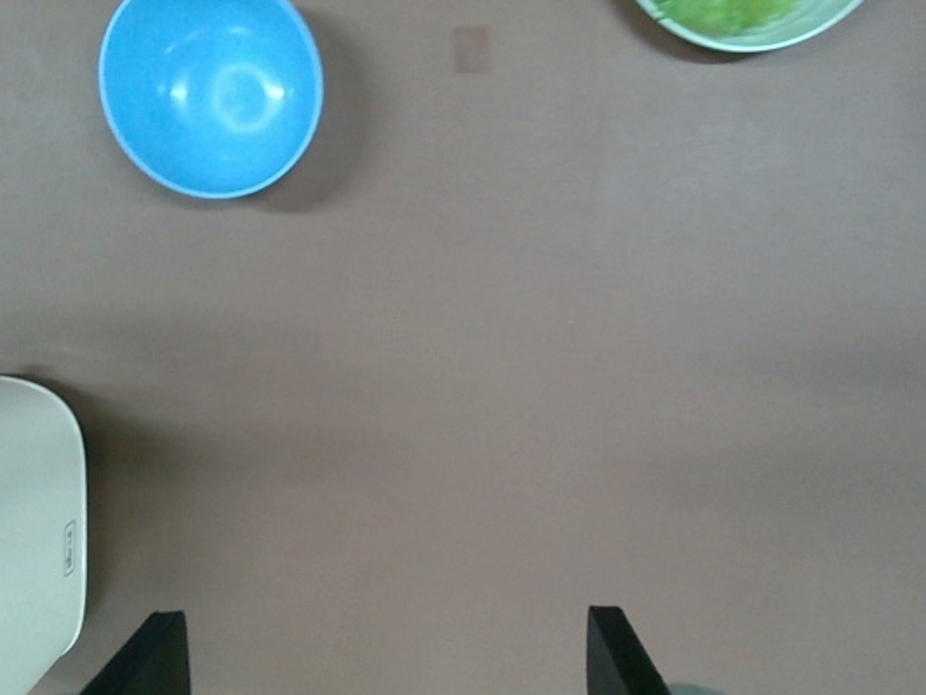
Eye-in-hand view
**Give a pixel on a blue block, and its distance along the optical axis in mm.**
No blue block in view.

